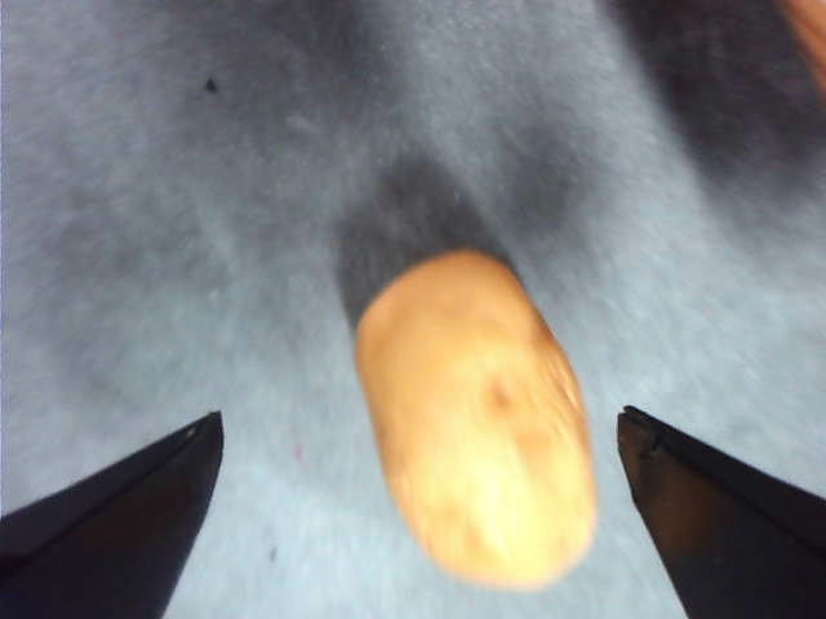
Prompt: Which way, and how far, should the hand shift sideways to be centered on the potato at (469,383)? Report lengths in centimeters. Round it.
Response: It's 1 cm to the right.

